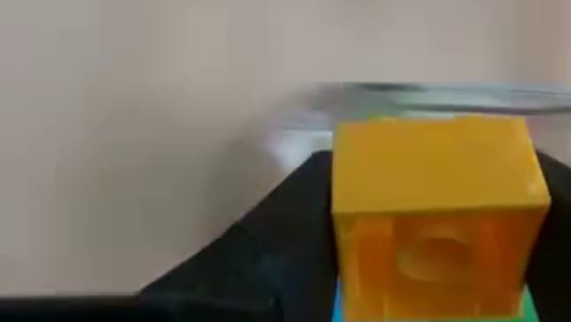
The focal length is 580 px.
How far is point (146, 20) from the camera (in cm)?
23.5
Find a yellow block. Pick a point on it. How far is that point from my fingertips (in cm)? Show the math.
Where the fingertips would meet: at (426, 188), depth ≈ 10.9 cm
Yellow block: at (442, 196), depth ≈ 8.5 cm
Forward = object depth - fingertip depth = 8.5 - 10.9 = -2.4 cm
Right of the fingertips ≈ 0.0 cm
Down from the fingertips ≈ -0.3 cm
Straight-line distance = sqrt(forward^2 + right^2 + down^2) = sqrt((-2.4)^2 + 0.0^2 + (-0.3)^2) = 2.4 cm
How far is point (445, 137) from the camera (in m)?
0.093
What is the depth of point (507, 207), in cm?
8.4
